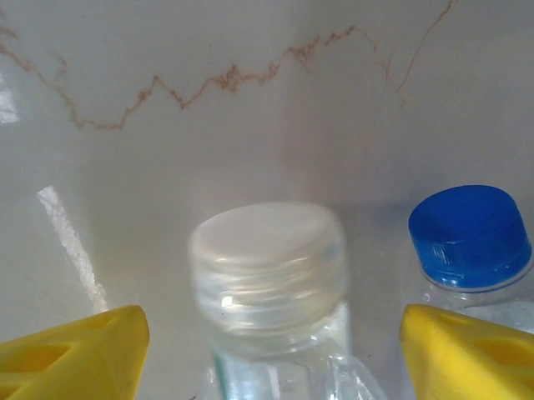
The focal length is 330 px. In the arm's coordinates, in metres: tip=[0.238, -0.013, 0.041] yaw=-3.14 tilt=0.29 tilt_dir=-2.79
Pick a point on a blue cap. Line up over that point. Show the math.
Blue cap: at (468, 232)
Where the gripper would land: (261, 293)
Error right in the image ~ 0.054 m
Error up in the image ~ 0.024 m
Image right, in the arm's axes = (cos(yaw), sin(yaw)) = (cos(-3.14), sin(-3.14)) = (-1.000, -0.002)
Image up, in the arm's axes = (-sin(yaw), cos(yaw)) = (0.002, -1.000)
Move = error right * image right + error up * image up = 0.054 * (-1.000, -0.002) + 0.024 * (0.002, -1.000) = (-0.054, -0.024) m
New position = tip + move = (0.238, -0.013) + (-0.054, -0.024) = (0.184, -0.037) m
Distance to move = sqrt((-0.054)**2 + (-0.024)**2) = 0.059 m
Lined up to begin with (within 0.02 m)? 0.059 >= 0.02, so no
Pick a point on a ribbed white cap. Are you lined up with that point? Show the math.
Ribbed white cap: at (269, 260)
Where the gripper would land: (261, 293)
Error right in the image ~ 0.004 m
Error up in the image ~ 0.011 m
Image right, in the arm's axes = (cos(yaw), sin(yaw)) = (cos(-3.14), sin(-3.14)) = (-1.000, -0.002)
Image up, in the arm's axes = (-sin(yaw), cos(yaw)) = (0.002, -1.000)
Move = error right * image right + error up * image up = 0.004 * (-1.000, -0.002) + 0.011 * (0.002, -1.000) = (-0.004, -0.011) m
New position = tip + move = (0.238, -0.013) + (-0.004, -0.011) = (0.234, -0.024) m
Distance to move = sqrt((-0.004)**2 + (-0.011)**2) = 0.012 m
Lined up (within 0.02 m)? 0.012 < 0.02, so yes
